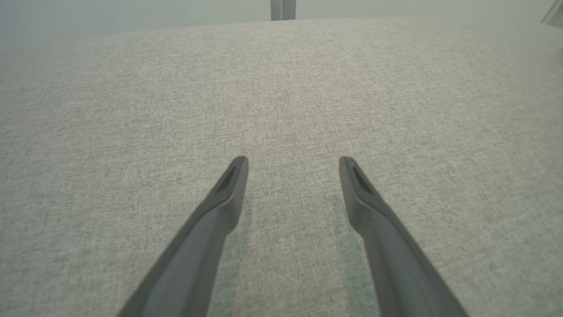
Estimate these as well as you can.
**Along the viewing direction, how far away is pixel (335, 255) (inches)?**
roughly 4.1 in

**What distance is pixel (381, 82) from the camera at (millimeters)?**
roughly 187 mm

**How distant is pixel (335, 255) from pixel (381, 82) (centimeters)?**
roughly 14.9 cm

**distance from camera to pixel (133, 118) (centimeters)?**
roughly 15.7 cm

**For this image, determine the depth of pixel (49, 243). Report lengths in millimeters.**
roughly 106 mm

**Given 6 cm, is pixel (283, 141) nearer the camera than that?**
no

